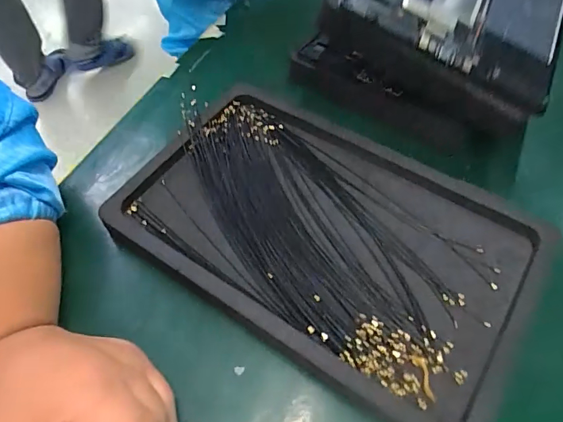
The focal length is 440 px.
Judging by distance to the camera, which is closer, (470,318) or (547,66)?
(470,318)

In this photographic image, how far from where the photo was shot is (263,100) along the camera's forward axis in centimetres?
34.3

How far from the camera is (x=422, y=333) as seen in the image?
0.807ft

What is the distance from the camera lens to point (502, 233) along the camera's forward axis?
288mm

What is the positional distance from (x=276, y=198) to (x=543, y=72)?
19.8 cm

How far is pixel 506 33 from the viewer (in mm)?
309

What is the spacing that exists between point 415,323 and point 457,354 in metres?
0.026

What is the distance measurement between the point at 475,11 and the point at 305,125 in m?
0.136

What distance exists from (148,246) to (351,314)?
12.6 cm

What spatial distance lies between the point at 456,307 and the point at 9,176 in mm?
257

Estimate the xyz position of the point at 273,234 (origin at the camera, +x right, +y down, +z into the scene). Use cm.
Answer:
(-0.5, 1.5, 28.2)

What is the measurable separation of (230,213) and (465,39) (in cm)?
19.1

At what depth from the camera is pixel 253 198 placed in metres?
0.299

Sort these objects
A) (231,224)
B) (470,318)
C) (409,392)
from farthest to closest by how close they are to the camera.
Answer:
(231,224)
(470,318)
(409,392)

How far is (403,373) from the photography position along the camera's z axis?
231 millimetres

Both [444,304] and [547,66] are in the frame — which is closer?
[444,304]

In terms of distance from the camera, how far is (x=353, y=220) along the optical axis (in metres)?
0.290

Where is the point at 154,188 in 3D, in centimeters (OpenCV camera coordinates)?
(-8.7, -1.5, 30.0)

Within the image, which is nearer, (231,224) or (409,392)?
(409,392)

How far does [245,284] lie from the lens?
0.854 feet

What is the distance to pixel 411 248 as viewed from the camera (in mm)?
279

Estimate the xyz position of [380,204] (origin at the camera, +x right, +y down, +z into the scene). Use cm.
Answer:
(6.5, -0.5, 29.8)

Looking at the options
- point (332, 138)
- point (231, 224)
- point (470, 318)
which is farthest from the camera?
point (332, 138)
